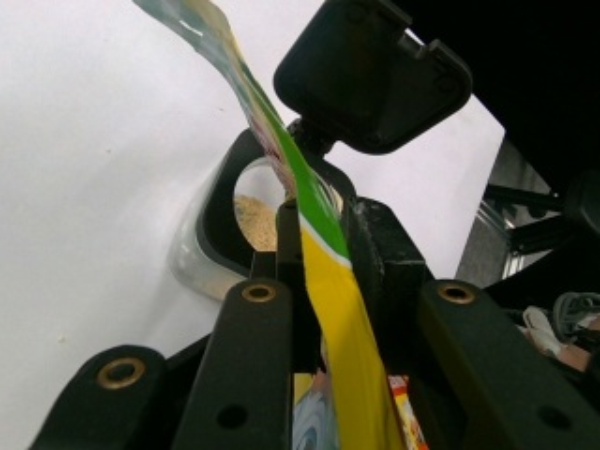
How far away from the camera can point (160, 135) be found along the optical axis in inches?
10.47

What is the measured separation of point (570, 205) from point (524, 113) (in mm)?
1028

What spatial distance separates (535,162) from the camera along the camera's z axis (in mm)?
1367

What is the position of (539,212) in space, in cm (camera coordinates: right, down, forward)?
(88.6, -4.5, 152.3)

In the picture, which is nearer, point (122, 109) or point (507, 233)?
point (122, 109)

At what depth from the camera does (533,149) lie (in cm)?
133.5

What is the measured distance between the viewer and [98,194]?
9.35 inches

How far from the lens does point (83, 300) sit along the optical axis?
0.22m

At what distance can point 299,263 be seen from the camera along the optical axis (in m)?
0.09

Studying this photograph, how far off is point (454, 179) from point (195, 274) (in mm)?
271

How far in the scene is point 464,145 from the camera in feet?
1.37

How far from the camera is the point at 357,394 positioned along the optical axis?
0.07 metres

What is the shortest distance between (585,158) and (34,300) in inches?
57.55

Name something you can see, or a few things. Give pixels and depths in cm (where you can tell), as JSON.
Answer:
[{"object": "bag", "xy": [334, 282]}, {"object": "container", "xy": [255, 218], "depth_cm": 27.8}]

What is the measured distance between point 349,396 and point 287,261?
3.0cm

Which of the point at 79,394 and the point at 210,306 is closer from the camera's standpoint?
the point at 79,394

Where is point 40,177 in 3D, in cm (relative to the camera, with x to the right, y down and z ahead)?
(-14.7, -2.7, 22.5)
